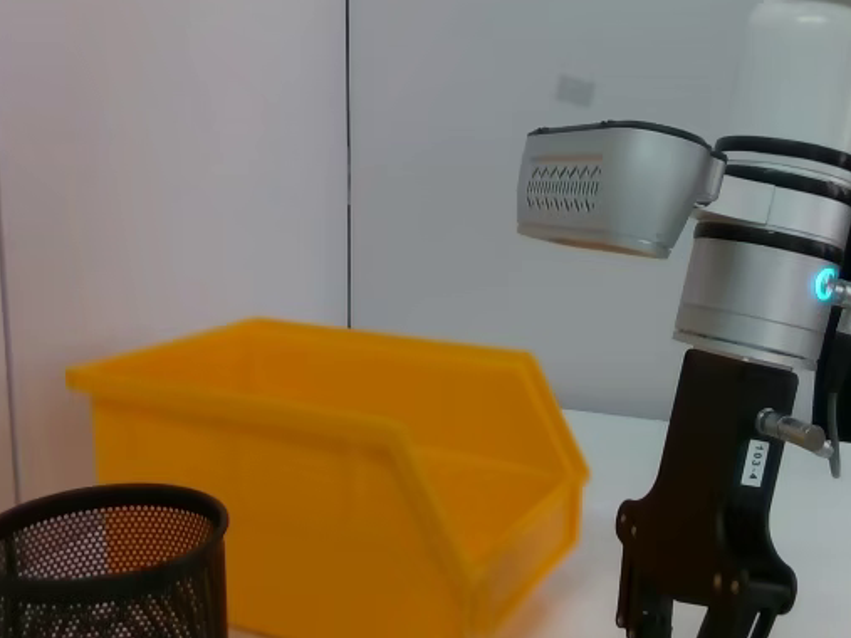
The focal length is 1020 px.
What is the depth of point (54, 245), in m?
0.563
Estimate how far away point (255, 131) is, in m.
0.747
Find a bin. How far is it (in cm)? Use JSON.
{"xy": [400, 479], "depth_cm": 42.0}
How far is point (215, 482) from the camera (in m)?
0.469
